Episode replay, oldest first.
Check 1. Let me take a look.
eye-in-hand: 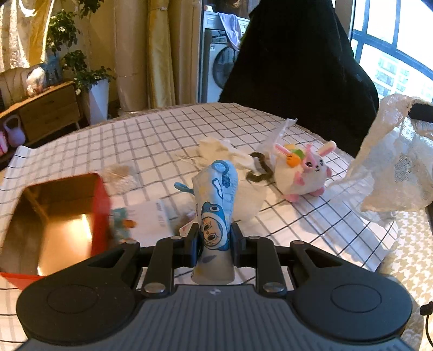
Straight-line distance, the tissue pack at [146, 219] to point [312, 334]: 28 cm.
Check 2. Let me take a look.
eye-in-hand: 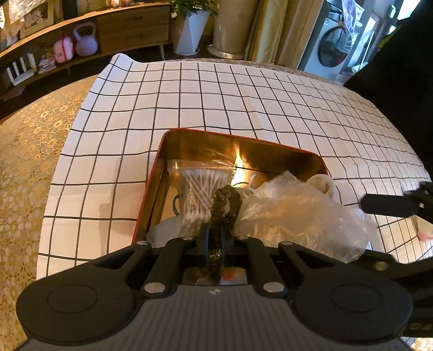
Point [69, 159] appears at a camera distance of 23 cm.
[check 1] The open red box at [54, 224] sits 28 cm from the camera.
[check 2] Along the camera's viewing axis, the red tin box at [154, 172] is 18 cm out.
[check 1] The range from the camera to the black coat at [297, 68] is 65 cm.
